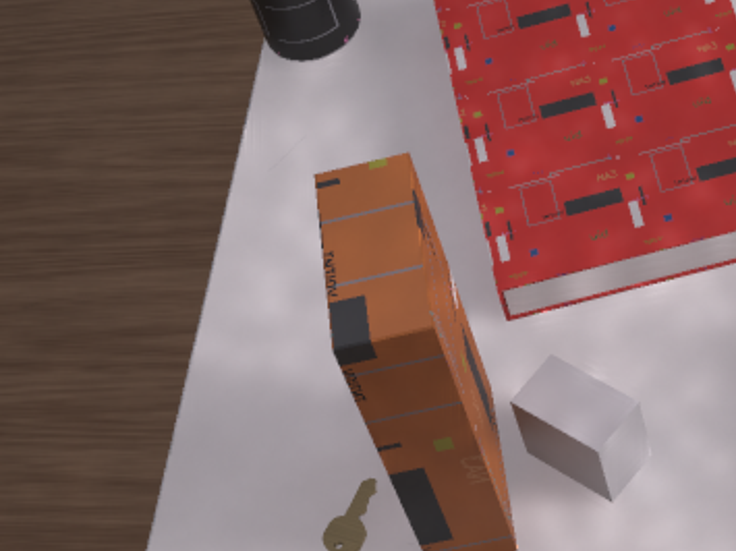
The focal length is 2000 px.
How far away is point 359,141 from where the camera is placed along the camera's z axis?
1028 millimetres

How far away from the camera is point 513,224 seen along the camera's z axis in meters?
0.939

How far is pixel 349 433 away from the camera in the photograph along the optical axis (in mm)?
920

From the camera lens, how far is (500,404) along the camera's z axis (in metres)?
0.909

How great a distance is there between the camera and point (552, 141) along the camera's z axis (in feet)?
3.164

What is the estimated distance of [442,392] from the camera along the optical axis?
0.763 metres

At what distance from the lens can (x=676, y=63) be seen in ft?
3.200

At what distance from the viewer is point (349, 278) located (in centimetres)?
75.4

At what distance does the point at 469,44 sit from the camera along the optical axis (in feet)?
3.336
